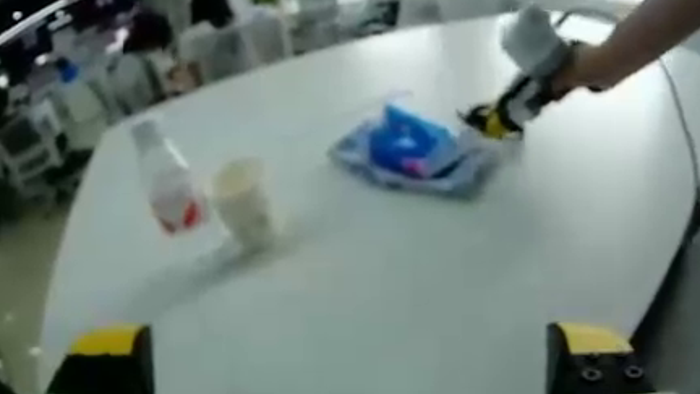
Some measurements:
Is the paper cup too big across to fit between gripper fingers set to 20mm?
yes
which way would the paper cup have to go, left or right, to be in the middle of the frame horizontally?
right
